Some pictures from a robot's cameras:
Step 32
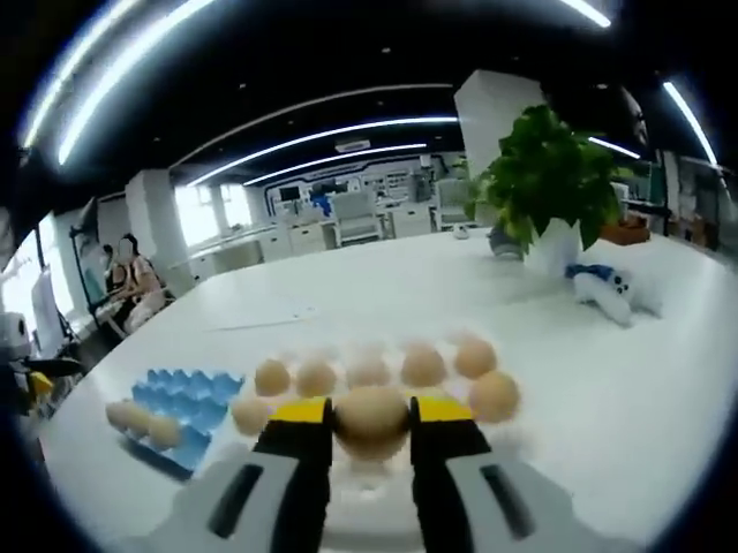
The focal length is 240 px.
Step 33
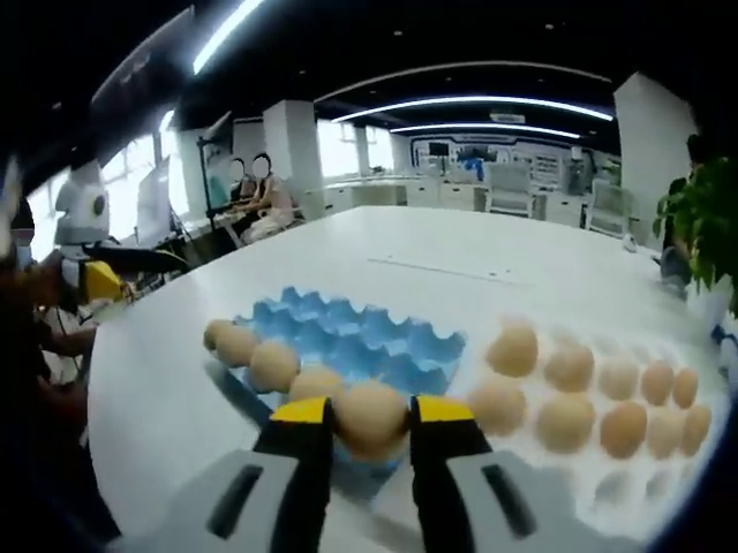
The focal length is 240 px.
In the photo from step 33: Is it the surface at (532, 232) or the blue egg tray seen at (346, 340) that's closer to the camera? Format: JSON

{"answer": "blue egg tray seen at (346, 340)"}

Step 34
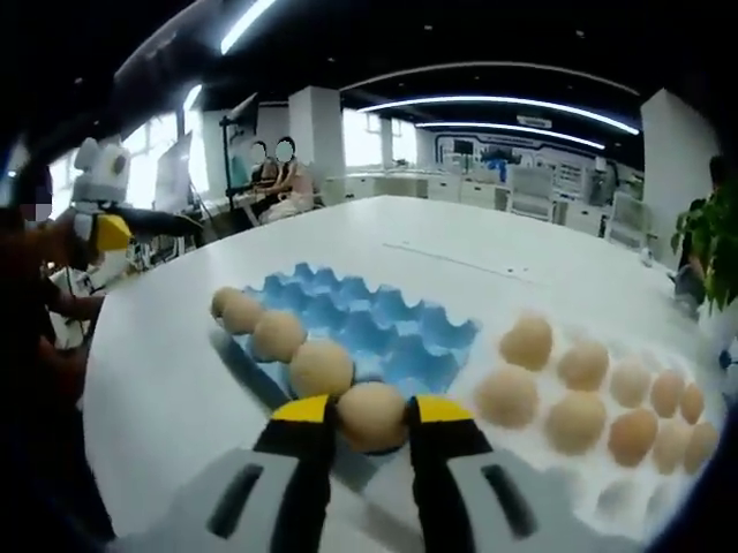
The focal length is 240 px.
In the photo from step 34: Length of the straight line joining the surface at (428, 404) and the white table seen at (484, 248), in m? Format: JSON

{"answer_m": 0.420}

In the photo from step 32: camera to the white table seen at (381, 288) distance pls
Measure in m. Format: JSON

{"answer_m": 0.519}

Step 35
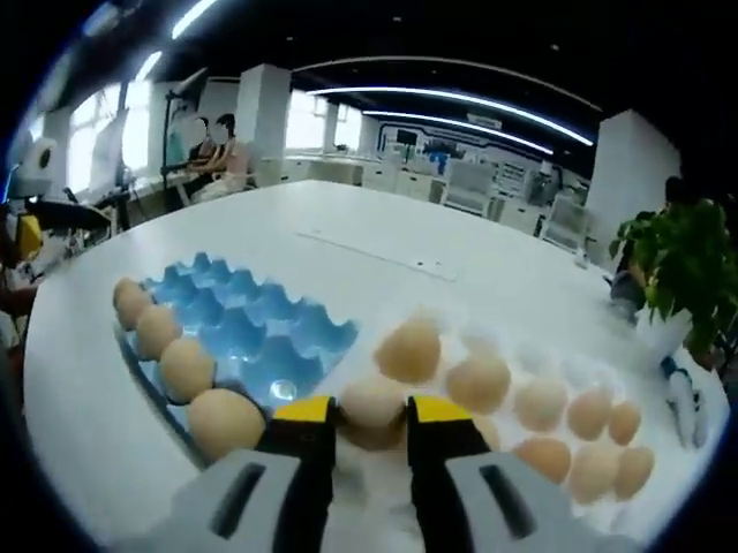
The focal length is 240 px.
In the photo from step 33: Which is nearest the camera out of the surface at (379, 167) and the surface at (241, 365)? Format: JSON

{"answer": "surface at (241, 365)"}

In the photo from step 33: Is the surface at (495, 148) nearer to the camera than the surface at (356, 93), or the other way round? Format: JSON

{"answer": "surface at (356, 93)"}

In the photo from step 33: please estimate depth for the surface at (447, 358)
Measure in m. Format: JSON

{"answer_m": 0.191}

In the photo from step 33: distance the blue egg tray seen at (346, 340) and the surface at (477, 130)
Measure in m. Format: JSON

{"answer_m": 7.561}

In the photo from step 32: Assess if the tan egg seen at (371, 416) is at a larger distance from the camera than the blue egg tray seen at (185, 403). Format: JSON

{"answer": false}

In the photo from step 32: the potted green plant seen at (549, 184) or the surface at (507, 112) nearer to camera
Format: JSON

{"answer": "potted green plant seen at (549, 184)"}

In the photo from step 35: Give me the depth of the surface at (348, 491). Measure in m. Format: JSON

{"answer_m": 0.083}

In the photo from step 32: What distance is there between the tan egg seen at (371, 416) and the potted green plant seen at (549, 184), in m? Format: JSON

{"answer_m": 0.412}

